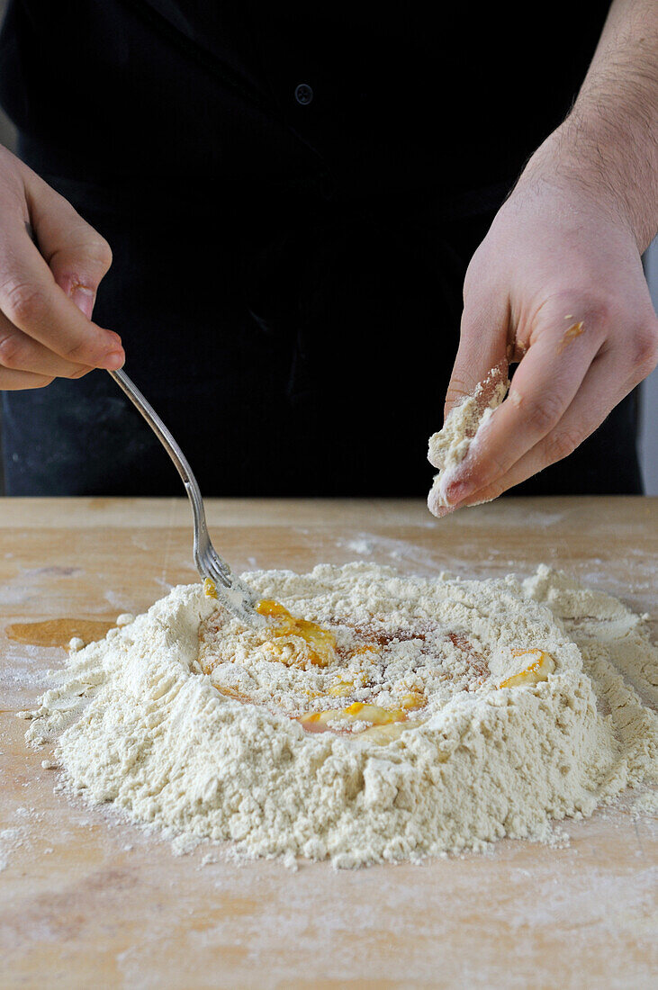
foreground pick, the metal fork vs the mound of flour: the mound of flour
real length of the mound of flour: 249 mm
